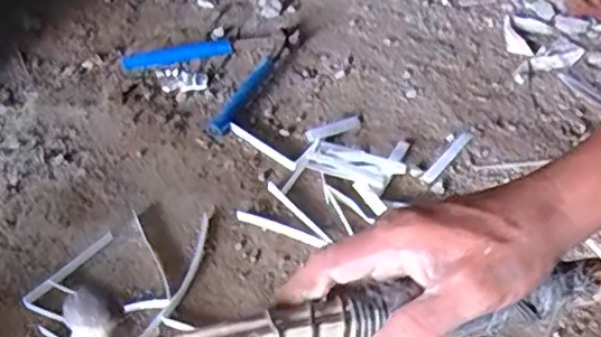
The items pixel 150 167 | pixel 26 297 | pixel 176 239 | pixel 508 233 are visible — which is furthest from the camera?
pixel 150 167

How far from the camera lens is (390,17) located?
0.931m

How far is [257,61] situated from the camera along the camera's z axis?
861mm

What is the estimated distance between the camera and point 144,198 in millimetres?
681

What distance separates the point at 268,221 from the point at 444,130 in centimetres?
23.6

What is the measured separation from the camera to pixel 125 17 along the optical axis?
964 millimetres

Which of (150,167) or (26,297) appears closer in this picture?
(26,297)

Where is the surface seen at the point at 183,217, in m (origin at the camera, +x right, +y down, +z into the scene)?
(-0.120, 0.051, 0.666)

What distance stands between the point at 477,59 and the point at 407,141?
0.629ft

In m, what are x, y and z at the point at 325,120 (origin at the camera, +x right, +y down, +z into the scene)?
(0.029, -0.055, 0.765)

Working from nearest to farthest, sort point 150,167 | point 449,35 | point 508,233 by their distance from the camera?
1. point 508,233
2. point 150,167
3. point 449,35

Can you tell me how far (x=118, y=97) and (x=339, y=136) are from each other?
0.274 m

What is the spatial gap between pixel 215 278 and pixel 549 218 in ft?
1.182

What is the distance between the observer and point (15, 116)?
77.9 cm

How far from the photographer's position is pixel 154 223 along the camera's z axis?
65.8 cm

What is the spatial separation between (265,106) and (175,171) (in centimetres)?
14.6

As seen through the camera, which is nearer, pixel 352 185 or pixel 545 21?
pixel 352 185

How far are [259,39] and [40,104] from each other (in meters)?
0.291

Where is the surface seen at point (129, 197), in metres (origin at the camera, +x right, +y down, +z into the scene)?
(-0.177, 0.031, 0.679)

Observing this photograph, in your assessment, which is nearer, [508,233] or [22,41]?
[508,233]

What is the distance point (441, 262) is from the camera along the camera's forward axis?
1.053ft

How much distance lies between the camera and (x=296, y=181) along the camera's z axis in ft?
2.269

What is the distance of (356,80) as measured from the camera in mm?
828
